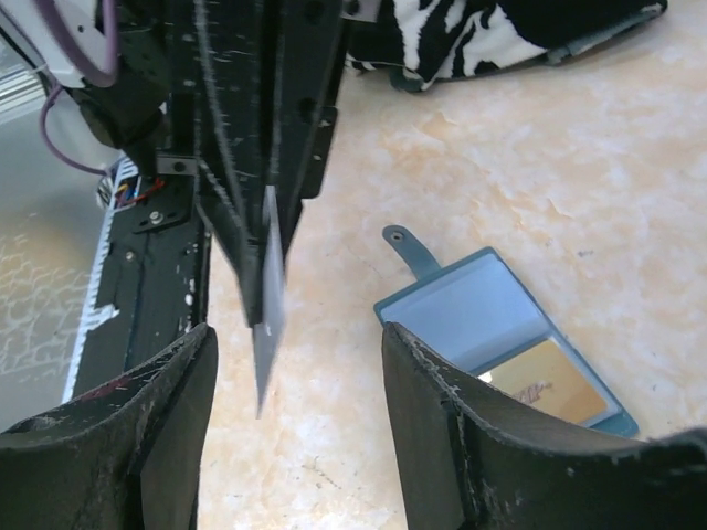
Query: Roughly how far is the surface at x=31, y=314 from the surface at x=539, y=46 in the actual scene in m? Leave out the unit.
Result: 0.573
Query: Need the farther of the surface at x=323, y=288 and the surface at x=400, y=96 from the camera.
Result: surface at x=400, y=96
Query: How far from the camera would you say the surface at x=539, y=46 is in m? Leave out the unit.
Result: 0.450
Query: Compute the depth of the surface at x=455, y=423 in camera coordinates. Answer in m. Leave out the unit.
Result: 0.081
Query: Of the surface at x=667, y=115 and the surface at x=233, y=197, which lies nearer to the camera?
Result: surface at x=233, y=197
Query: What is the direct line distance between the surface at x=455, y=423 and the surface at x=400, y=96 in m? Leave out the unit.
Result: 0.479
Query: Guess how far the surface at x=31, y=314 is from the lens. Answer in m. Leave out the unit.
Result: 0.480
